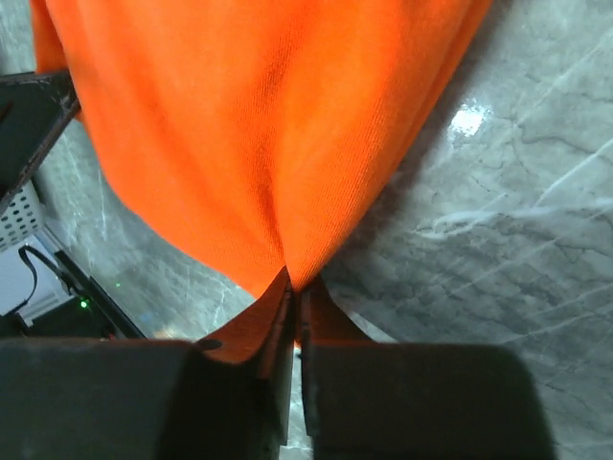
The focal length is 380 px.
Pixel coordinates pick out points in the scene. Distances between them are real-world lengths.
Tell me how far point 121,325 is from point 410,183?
0.41 metres

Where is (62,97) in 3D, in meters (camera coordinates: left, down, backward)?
(0.132, -0.069, -0.196)

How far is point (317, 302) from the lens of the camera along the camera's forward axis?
0.337 ft

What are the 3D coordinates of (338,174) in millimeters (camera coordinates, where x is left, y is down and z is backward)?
(-6, -14, -97)

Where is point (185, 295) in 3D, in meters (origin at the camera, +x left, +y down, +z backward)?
(0.088, 0.046, -0.258)

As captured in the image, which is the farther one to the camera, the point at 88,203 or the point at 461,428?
the point at 88,203

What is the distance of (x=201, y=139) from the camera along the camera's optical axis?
0.446 feet

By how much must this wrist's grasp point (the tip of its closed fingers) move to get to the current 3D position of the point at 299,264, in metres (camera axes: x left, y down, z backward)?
(-0.001, -0.007, 0.032)

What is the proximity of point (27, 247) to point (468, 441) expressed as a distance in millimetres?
571

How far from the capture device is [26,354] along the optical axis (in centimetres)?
3.3

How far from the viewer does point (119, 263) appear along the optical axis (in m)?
0.33

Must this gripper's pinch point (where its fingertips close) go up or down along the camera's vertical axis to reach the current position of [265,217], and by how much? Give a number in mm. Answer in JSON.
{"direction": "up", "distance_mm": 22}

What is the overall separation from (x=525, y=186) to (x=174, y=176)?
128 mm

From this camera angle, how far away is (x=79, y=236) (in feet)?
1.29

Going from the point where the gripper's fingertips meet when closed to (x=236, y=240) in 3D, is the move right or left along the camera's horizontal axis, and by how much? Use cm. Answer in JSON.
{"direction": "left", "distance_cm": 2.6}

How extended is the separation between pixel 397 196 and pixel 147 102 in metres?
0.11

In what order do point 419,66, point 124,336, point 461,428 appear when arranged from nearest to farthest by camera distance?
point 461,428
point 419,66
point 124,336

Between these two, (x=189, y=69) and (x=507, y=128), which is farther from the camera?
(x=189, y=69)

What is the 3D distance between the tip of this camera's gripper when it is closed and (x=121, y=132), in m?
0.10

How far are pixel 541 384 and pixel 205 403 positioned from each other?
10.3cm

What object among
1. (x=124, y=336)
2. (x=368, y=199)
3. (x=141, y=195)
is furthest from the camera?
(x=124, y=336)

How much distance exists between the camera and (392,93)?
8.0 centimetres

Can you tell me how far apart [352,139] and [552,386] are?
86 millimetres

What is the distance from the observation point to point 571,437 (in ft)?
0.34

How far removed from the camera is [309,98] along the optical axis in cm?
10.1

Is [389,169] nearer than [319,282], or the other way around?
[389,169]

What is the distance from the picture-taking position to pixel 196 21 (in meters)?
0.11
